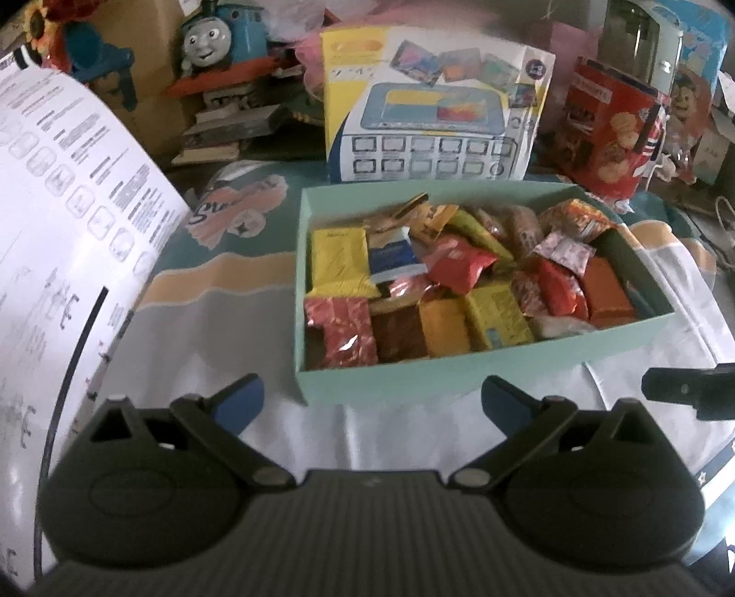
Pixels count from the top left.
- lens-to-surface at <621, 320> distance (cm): 30.0
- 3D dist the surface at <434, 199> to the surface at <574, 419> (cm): 36.9
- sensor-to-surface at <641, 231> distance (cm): 42.4
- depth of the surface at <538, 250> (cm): 32.9
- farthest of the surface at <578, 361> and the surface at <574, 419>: surface at <578, 361>
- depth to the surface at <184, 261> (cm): 38.9
